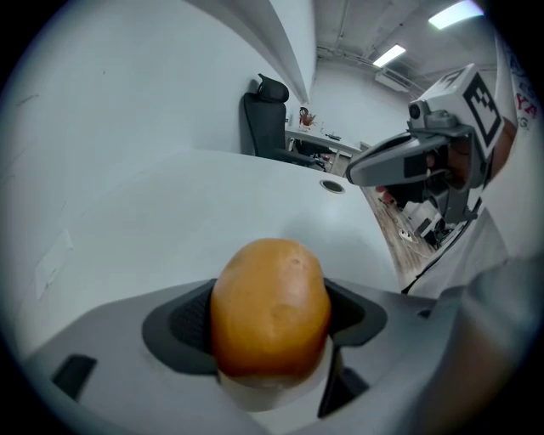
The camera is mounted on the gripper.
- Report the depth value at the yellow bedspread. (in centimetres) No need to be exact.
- No yellow bedspread in view, so I can't say.
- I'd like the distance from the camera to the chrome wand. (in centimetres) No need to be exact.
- I can't see the chrome wand here.
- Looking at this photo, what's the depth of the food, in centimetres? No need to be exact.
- ~5 cm.
